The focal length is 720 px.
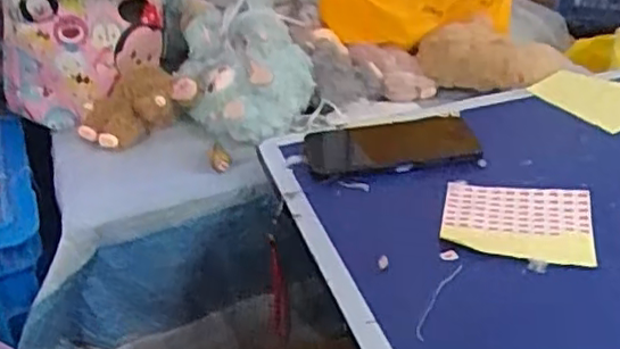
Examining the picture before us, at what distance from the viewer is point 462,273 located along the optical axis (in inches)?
21.80

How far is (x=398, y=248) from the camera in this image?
0.582 m

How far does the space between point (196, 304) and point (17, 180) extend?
0.221m

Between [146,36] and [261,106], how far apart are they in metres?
0.167

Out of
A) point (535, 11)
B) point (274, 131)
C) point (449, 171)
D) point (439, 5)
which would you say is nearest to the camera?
point (449, 171)

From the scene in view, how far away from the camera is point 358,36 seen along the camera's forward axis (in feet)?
2.930

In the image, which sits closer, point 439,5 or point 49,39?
point 49,39

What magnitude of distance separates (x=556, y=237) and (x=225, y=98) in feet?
1.220

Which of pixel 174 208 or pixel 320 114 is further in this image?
pixel 320 114

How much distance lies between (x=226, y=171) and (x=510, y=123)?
11.80 inches

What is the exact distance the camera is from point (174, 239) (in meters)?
0.706

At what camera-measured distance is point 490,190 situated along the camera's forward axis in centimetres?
63.1

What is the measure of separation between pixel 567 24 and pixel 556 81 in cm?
71.2

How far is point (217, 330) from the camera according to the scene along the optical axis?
2.552 ft

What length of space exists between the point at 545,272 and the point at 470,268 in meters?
0.056

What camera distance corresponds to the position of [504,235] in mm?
574

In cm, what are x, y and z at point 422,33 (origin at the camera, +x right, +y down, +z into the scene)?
(13.0, -16.3, 82.9)

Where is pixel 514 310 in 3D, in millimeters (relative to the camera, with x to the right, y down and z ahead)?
(154, 103, 539)

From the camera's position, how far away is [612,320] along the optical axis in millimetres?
519

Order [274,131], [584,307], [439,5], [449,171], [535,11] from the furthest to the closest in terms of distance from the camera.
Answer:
[535,11] → [439,5] → [274,131] → [449,171] → [584,307]

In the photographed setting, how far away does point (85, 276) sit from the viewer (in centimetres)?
70.4

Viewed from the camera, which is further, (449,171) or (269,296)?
(269,296)

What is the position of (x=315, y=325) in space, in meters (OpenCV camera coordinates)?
(0.006, 0.167, 0.797)
